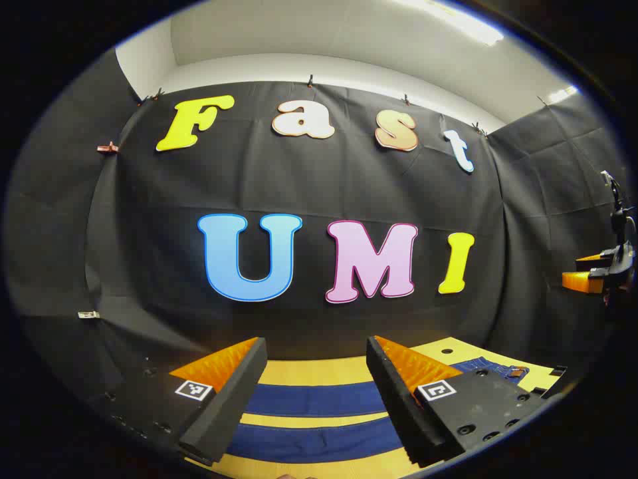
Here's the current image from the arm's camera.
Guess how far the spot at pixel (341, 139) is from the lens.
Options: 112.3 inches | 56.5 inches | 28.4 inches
28.4 inches
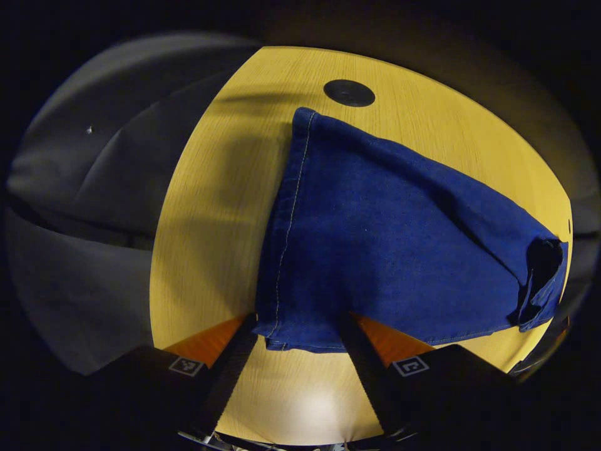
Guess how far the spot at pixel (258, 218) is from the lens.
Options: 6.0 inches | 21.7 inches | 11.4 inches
6.0 inches
